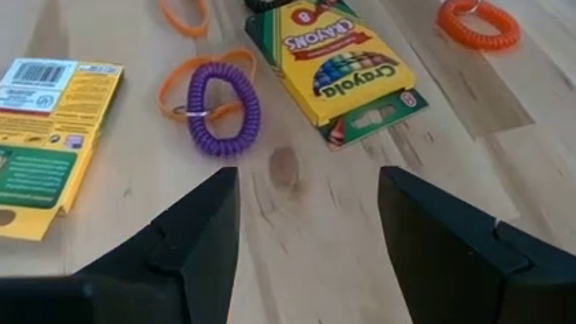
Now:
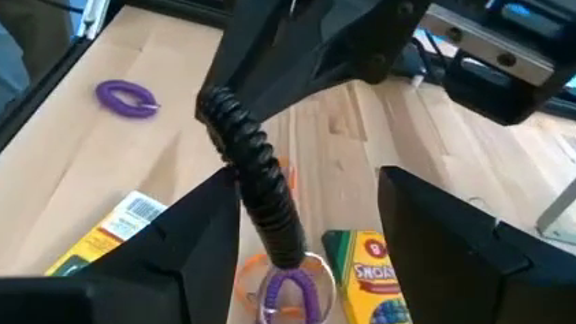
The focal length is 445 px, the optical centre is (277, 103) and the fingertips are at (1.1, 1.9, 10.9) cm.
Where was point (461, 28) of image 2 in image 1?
out of view
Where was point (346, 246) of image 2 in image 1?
[271, 26]
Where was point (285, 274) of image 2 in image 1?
[208, 72]
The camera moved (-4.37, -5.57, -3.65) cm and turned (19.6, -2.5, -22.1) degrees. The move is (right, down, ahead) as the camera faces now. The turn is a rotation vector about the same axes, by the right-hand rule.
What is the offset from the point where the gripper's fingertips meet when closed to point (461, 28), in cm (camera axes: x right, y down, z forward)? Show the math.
Same point in image 1: out of view, so can't triangulate
Estimated depth ≈ 15.8 cm
Right of the camera = (x - centre x) * depth / focal length = (461 - 277) * 15.8 / 445 = 6.5 cm
Down from the camera = (y - centre y) * depth / focal length = (28 - 103) * 15.8 / 445 = -2.7 cm
Offset = (right, down, depth) - fingertips = (6.5, -2.7, 15.8) - (1.1, 1.9, 10.9) = (5.4, -4.6, 4.9) cm
Between the fingers? no
